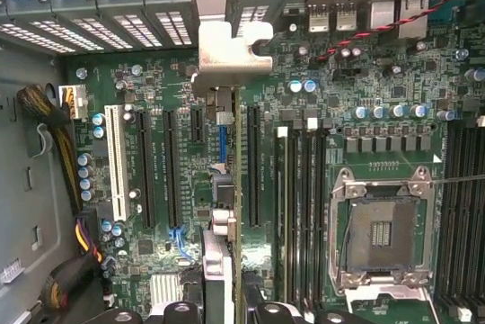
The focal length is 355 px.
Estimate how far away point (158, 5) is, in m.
0.151
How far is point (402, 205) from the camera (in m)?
0.262
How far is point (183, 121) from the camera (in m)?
0.263
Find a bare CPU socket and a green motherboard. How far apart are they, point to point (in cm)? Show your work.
Bare CPU socket: at (381, 234), depth ≈ 26.7 cm
Green motherboard: at (359, 107), depth ≈ 24.9 cm
Difference across the image ≈ 9.6 cm
Depth difference = 26.7 - 24.9 = 1.8 cm
Distance = sqrt(difference across the image^2 + depth difference^2) = sqrt(9.6^2 + 1.8^2) = 9.8 cm
